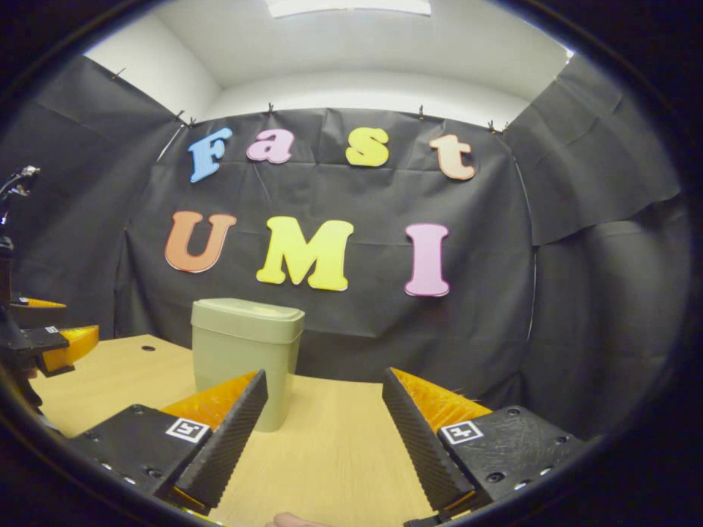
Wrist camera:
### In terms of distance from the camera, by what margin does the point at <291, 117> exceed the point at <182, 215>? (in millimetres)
158 millimetres

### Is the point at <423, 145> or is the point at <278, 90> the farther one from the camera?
the point at <278, 90>

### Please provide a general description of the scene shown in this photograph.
A wooden-topped table stands before a dark fabric backdrop decorated with large colourful letters. A pale green lidded container rests on the table, and the black and orange jaws of a gripper extend into view from the bottom. Part of another device with similar orange parts is visible at the left edge.

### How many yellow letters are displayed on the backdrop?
Two.

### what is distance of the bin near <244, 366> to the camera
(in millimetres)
361 millimetres

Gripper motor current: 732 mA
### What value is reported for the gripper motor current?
732 mA.

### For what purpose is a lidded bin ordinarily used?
Holding waste.

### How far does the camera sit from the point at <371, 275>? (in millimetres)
888 millimetres

